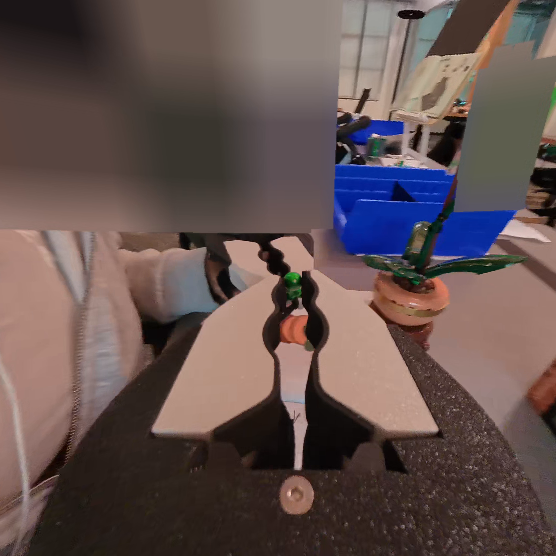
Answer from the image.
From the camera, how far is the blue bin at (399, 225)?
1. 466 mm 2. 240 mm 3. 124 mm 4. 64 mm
1
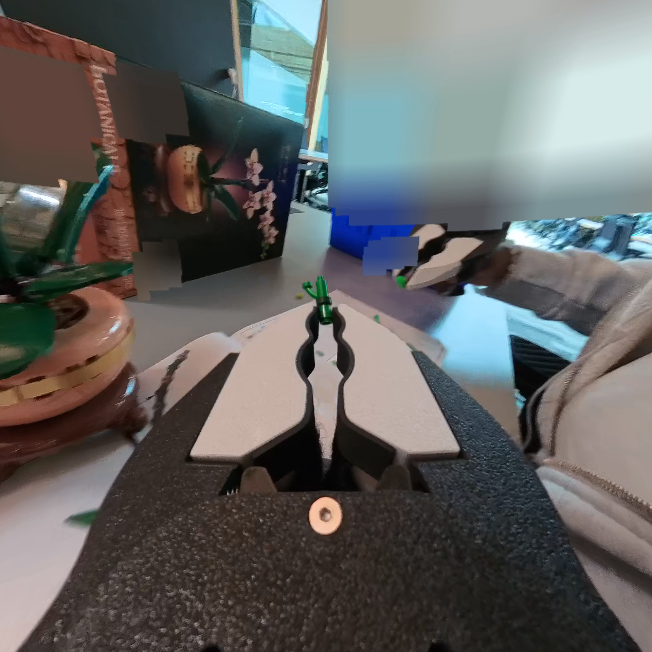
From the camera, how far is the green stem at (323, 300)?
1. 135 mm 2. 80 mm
1
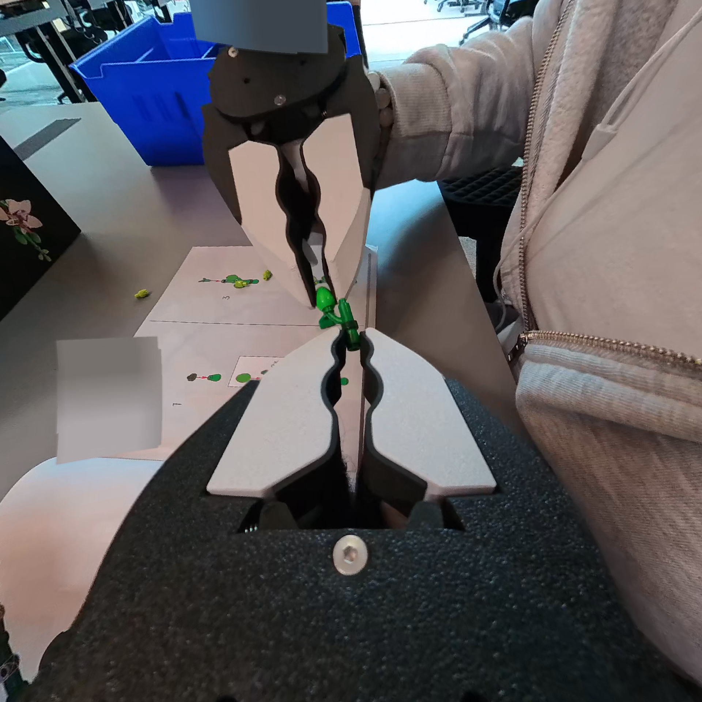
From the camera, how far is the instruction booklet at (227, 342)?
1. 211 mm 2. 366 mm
1
